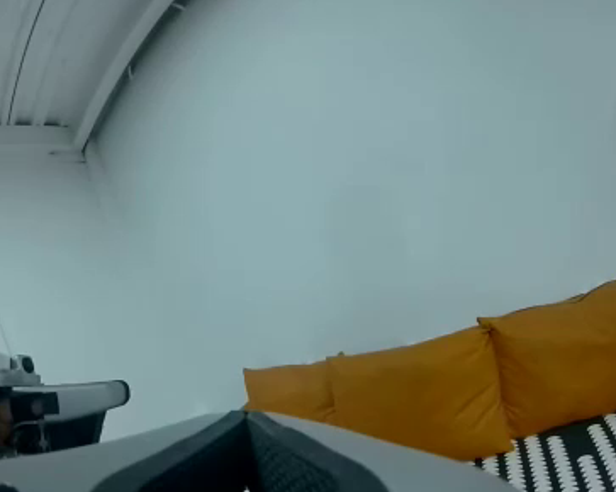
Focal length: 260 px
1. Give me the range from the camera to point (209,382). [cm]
The distance from the camera to point (209,382) is 139.2 centimeters.
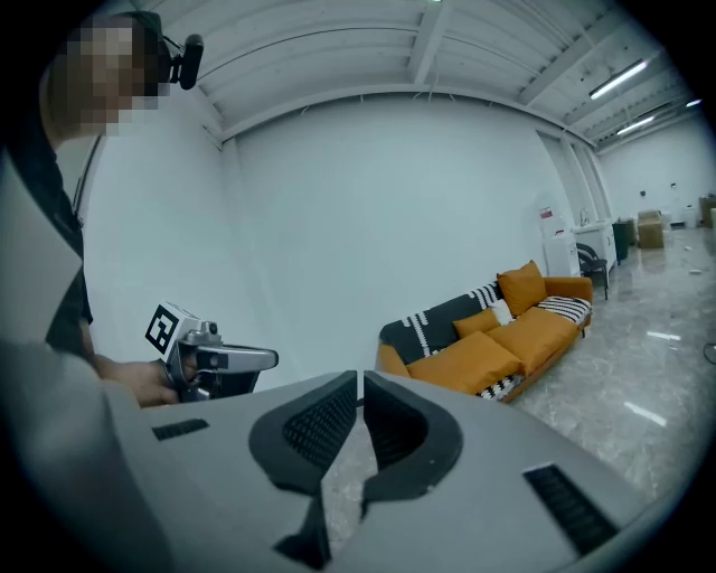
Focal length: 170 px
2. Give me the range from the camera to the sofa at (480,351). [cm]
The distance from the camera to the sofa at (480,351) is 72.7 centimeters.
